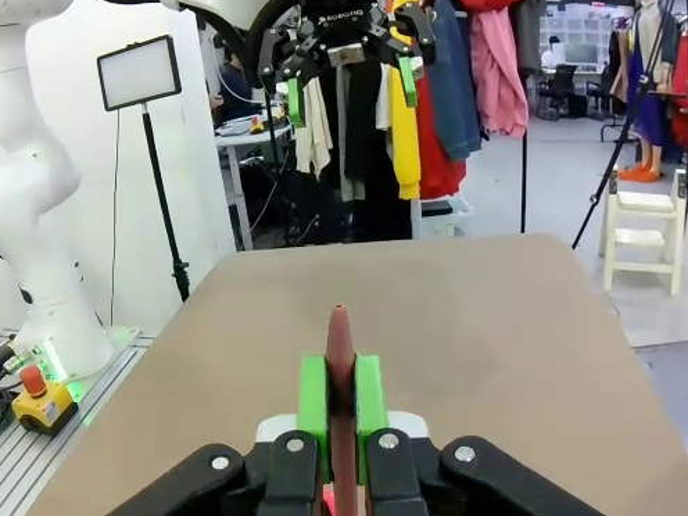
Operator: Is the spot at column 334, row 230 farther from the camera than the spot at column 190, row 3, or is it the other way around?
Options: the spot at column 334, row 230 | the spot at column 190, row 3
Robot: the spot at column 334, row 230
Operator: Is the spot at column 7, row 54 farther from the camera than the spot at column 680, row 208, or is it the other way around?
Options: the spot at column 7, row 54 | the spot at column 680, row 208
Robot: the spot at column 680, row 208
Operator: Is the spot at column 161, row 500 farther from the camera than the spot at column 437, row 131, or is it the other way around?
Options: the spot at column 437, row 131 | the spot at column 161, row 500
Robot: the spot at column 437, row 131
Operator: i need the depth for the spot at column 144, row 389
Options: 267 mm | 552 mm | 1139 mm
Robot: 552 mm
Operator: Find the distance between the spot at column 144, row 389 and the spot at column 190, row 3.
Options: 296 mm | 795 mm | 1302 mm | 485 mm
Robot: 485 mm
